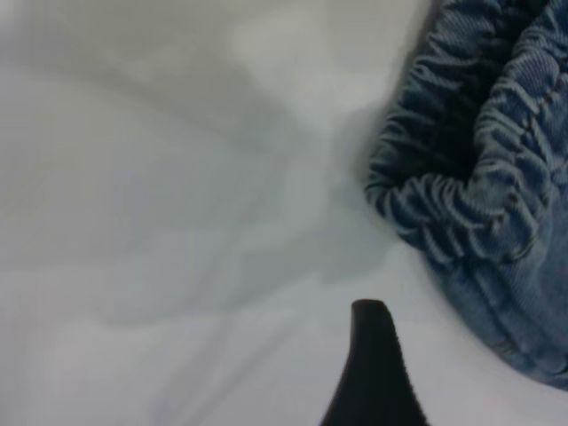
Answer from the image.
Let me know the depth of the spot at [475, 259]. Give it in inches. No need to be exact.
7 inches
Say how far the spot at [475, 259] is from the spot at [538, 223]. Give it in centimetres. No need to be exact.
2 centimetres
